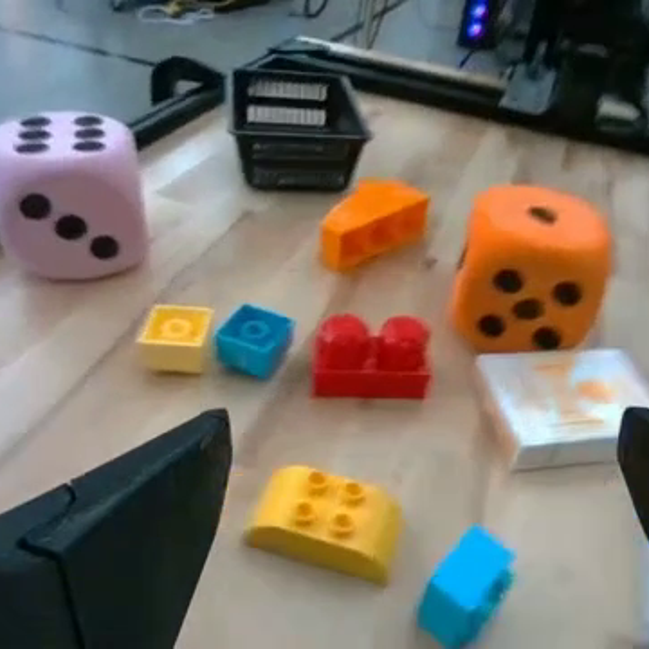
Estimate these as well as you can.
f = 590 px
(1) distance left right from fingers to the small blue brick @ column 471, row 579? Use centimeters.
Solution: right 2.3
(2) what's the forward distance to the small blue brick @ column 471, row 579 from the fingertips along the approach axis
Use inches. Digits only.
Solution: 2.9
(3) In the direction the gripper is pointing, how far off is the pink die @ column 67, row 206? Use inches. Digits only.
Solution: 9.3
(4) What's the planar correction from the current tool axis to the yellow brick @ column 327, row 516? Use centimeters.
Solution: left 3.2 / down 9.8
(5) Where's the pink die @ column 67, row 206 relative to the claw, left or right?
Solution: left
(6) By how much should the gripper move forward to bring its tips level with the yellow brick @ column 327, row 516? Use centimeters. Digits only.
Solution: 10.2
